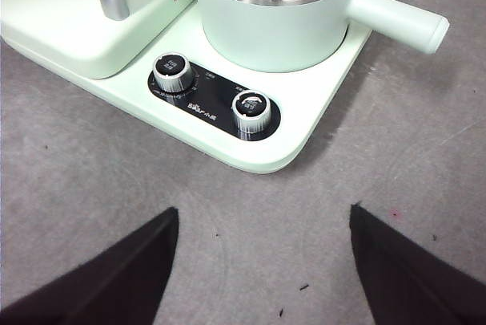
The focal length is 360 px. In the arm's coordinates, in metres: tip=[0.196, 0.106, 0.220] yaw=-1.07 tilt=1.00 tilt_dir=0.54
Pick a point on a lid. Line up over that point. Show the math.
Lid: at (56, 22)
Going straight down, the gripper lands at: (276, 320)
Gap right in the picture ≈ -0.200 m
Gap up in the picture ≈ 0.231 m
Picture right, in the arm's axes = (cos(yaw), sin(yaw)) = (cos(-1.07), sin(-1.07)) = (0.480, -0.877)
Picture up, in the arm's axes = (-sin(yaw), cos(yaw)) = (0.877, 0.480)
Move = gap right · picture right + gap up · picture up = -0.200 · (0.480, -0.877) + 0.231 · (0.877, 0.480) = (0.107, 0.286) m
Goal = tip + move = (0.196, 0.106) + (0.107, 0.286) = (0.303, 0.392) m
Distance to move = √(0.107² + 0.286²) = 0.305 m
Lined up to begin with (within 0.02 m)? 0.305 ≥ 0.02, so no
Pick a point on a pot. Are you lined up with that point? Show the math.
Pot: at (266, 30)
Going straight down, the gripper lands at: (276, 320)
Gap right in the picture ≈ -0.004 m
Gap up in the picture ≈ 0.199 m
Picture right, in the arm's axes = (cos(yaw), sin(yaw)) = (cos(-1.07), sin(-1.07)) = (0.480, -0.877)
Picture up, in the arm's axes = (-sin(yaw), cos(yaw)) = (0.877, 0.480)
Move = gap right · picture right + gap up · picture up = -0.004 · (0.480, -0.877) + 0.199 · (0.877, 0.480) = (0.173, 0.099) m
Goal = tip + move = (0.196, 0.106) + (0.173, 0.099) = (0.369, 0.205) m
Distance to move = √(0.173² + 0.099²) = 0.199 m
Lined up (within 0.02 m)? 0.199 ≥ 0.02, so no
